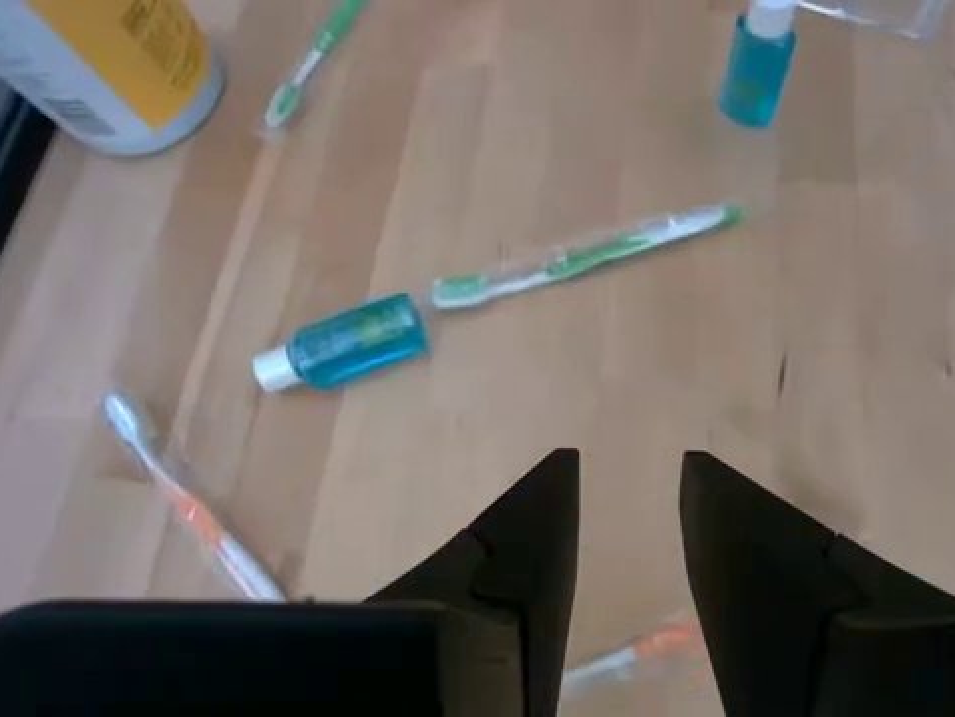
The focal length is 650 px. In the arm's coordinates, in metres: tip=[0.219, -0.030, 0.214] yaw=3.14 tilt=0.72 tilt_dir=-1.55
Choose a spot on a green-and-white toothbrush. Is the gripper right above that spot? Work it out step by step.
Green-and-white toothbrush: at (285, 102)
Where the gripper would land: (601, 570)
Error right in the picture ≈ -0.197 m
Error up in the picture ≈ 0.289 m
Picture right, in the arm's axes = (cos(yaw), sin(yaw)) = (cos(3.14), sin(3.14)) = (-1.000, 0.002)
Picture up, in the arm's axes = (-sin(yaw), cos(yaw)) = (-0.002, -1.000)
Move = error right × picture right + error up × picture up = -0.197 × (-1.000, 0.002) + 0.289 × (-0.002, -1.000) = (0.196, -0.289) m
Goal = tip + move = (0.219, -0.030) + (0.196, -0.289) = (0.415, -0.319) m
Length of the move = √(0.196² + (-0.289)²) = 0.349 m
Lined up (within 0.02 m)? 0.349 ≥ 0.02, so no
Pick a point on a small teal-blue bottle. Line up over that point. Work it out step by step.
Small teal-blue bottle: at (369, 337)
Where the gripper would land: (601, 570)
Error right in the picture ≈ -0.122 m
Error up in the picture ≈ 0.119 m
Picture right, in the arm's axes = (cos(yaw), sin(yaw)) = (cos(3.14), sin(3.14)) = (-1.000, 0.002)
Picture up, in the arm's axes = (-sin(yaw), cos(yaw)) = (-0.002, -1.000)
Move = error right × picture right + error up × picture up = -0.122 × (-1.000, 0.002) + 0.119 × (-0.002, -1.000) = (0.122, -0.119) m
Goal = tip + move = (0.219, -0.030) + (0.122, -0.119) = (0.341, -0.149) m
Length of the move = √(0.122² + (-0.119)²) = 0.170 m
Lined up to begin with (within 0.02 m)? 0.170 ≥ 0.02, so no
